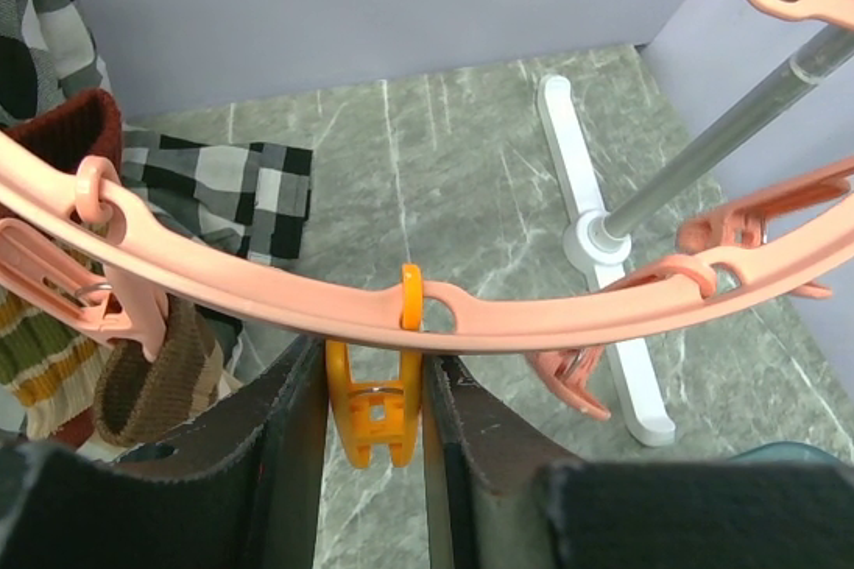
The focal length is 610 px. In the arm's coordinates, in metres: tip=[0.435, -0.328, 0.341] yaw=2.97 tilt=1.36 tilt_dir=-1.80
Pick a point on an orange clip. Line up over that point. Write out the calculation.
Orange clip: pixel (365, 424)
Where the gripper would land: (379, 344)
Offset right in the picture ~ -0.003 m
Offset up in the picture ~ -0.020 m
Picture right, in the arm's axes = (cos(yaw), sin(yaw)) = (cos(2.97), sin(2.97)) = (-0.985, 0.171)
Picture up, in the arm's axes = (-sin(yaw), cos(yaw)) = (-0.171, -0.985)
Move = offset right * picture right + offset up * picture up = -0.003 * (-0.985, 0.171) + (-0.020) * (-0.171, -0.985) = (0.006, 0.019) m
New position = tip + move = (0.435, -0.328) + (0.006, 0.019) = (0.441, -0.309) m
Distance to move = sqrt(0.006**2 + 0.019**2) = 0.01992 m
Lined up before moving (within 0.02 m)? 0.01992 < 0.02, so yes
